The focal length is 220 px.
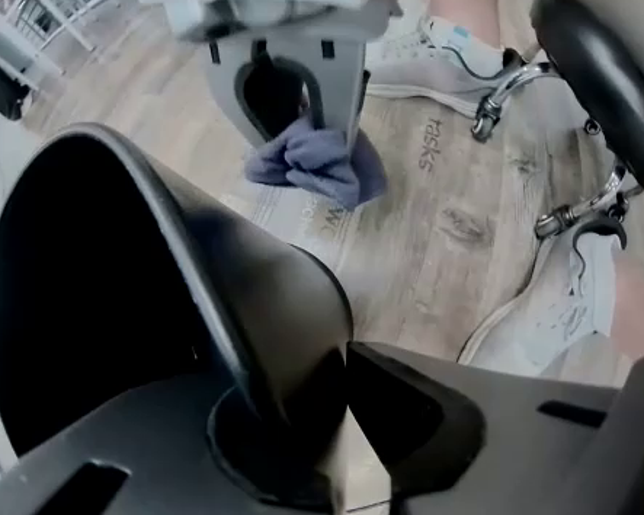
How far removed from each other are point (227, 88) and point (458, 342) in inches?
13.91

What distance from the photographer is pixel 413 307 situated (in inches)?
10.42

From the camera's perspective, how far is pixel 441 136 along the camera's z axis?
0.920ft

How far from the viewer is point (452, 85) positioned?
0.762 ft

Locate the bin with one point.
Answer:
[237, 287]

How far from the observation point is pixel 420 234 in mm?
272

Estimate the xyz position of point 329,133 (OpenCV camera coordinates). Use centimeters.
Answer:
(0.3, -7.0, 11.1)

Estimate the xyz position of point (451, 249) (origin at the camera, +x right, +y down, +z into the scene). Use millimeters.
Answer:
(172, -8, 264)

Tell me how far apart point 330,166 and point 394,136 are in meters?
0.242

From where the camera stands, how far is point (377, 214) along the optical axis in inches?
11.11

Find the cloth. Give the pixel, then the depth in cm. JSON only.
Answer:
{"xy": [310, 168], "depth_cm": 11.7}

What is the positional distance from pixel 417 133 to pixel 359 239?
193 mm

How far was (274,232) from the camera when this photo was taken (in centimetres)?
29.8

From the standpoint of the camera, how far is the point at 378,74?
0.267m

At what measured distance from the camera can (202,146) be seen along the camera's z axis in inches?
13.09

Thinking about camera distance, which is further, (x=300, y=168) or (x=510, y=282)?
(x=510, y=282)

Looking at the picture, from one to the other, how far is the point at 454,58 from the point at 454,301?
33.1 centimetres

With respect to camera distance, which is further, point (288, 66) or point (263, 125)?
point (263, 125)

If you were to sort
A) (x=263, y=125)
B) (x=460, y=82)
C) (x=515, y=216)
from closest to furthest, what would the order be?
1. (x=263, y=125)
2. (x=460, y=82)
3. (x=515, y=216)
